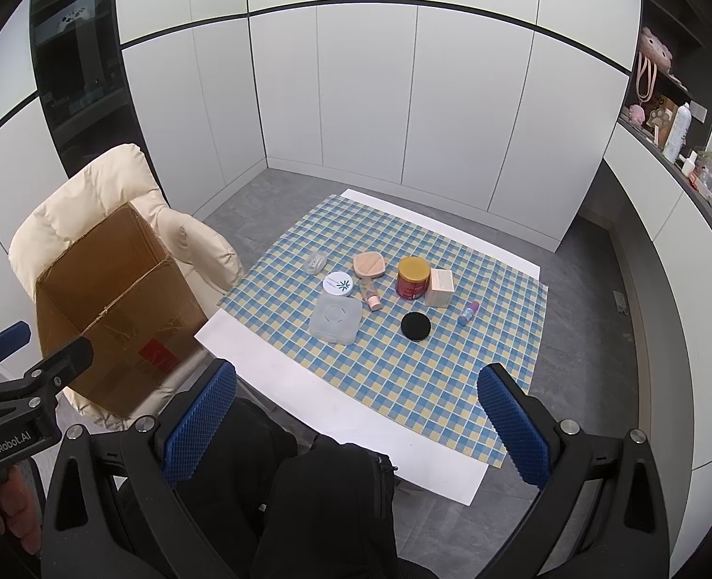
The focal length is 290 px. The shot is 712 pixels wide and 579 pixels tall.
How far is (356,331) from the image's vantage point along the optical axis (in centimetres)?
46.9

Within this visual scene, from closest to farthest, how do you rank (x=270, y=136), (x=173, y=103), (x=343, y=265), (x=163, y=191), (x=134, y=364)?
(x=134, y=364) < (x=343, y=265) < (x=173, y=103) < (x=163, y=191) < (x=270, y=136)

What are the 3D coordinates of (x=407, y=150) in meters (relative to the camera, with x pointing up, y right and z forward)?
(0.666, 0.247, 1.270)

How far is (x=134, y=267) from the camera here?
54.5cm

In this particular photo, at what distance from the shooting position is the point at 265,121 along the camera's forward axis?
1.446 metres

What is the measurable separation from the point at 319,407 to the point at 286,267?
295 mm

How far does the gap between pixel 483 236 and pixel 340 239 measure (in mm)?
988

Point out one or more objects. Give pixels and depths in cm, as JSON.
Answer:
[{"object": "white round tin", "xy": [338, 283], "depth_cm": 53.7}, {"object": "small purple tube", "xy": [468, 311], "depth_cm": 49.7}, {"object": "table", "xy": [335, 407], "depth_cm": 41.2}, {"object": "pink-capped bottle", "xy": [369, 294], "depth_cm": 53.6}, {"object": "checked tablecloth", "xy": [401, 374], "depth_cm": 44.6}, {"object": "wooden block", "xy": [439, 288], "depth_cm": 48.8}]

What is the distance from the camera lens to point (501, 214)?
4.241ft

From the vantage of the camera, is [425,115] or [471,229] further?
[471,229]

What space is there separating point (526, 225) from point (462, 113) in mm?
640

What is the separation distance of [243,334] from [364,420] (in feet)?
0.832

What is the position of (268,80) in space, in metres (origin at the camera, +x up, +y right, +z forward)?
(1.125, -0.474, 1.219)

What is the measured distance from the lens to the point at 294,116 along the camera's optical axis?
1.360 meters

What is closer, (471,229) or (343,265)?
(343,265)

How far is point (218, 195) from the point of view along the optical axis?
56.27 inches

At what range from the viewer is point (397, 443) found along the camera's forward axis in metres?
0.377

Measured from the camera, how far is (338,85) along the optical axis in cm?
112.9
